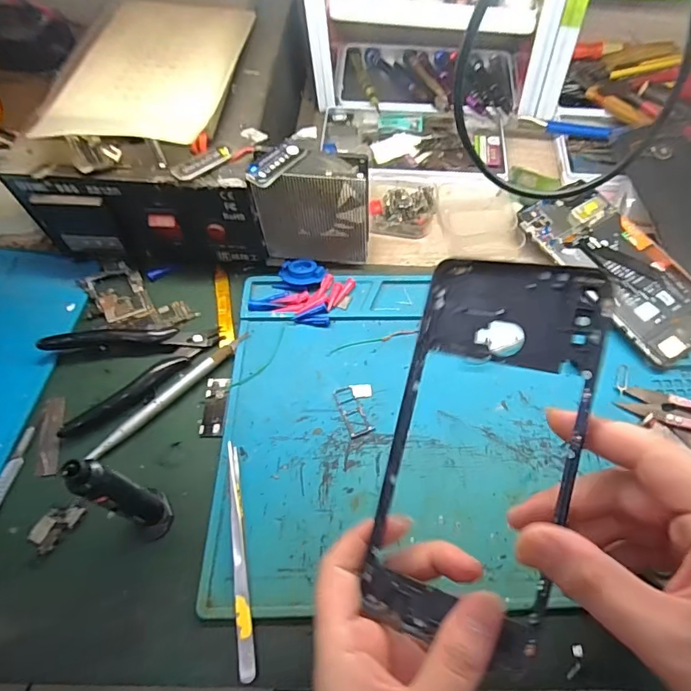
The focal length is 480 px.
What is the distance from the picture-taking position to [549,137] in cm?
48.0

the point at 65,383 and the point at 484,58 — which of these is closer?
the point at 65,383

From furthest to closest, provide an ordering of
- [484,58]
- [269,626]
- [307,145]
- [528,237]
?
[484,58] → [528,237] → [307,145] → [269,626]

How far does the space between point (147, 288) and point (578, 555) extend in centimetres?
36.2

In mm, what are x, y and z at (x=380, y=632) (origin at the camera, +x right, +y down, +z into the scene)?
(16, 134, 210)

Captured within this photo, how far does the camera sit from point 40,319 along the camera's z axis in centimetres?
39.8

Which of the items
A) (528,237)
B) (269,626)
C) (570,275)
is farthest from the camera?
(528,237)

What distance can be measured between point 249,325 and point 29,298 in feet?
0.562

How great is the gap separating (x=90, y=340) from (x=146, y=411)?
0.077 meters

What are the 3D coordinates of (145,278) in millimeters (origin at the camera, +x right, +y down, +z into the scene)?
(-156, -50, 410)

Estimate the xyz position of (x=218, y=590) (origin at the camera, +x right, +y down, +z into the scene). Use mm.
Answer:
(-73, 145, 280)

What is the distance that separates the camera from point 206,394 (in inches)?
13.88

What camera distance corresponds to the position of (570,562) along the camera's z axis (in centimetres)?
16.3

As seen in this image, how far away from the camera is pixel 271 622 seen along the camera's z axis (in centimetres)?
27.1

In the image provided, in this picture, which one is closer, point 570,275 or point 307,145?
point 570,275

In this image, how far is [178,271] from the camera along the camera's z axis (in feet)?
1.366

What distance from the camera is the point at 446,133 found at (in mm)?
486

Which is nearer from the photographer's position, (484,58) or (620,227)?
(620,227)

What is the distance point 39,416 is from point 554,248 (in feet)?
1.314

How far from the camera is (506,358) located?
0.214m

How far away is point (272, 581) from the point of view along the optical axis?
28.2 cm

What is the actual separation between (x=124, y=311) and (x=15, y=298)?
85mm

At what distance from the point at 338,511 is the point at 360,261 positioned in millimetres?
200
